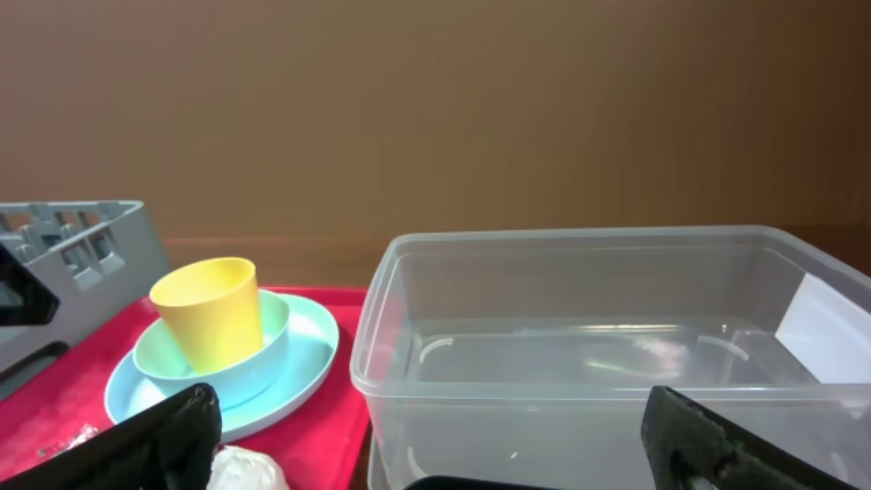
- Nudging the yellow cup so it sits further from the image's vertical centre line means moving it which way, right or left?
[a] right [b] left
- b
- Would the yellow cup be in the half of this photo touching the neighbouring image if the neighbour went on the left?
[a] yes [b] no
- a
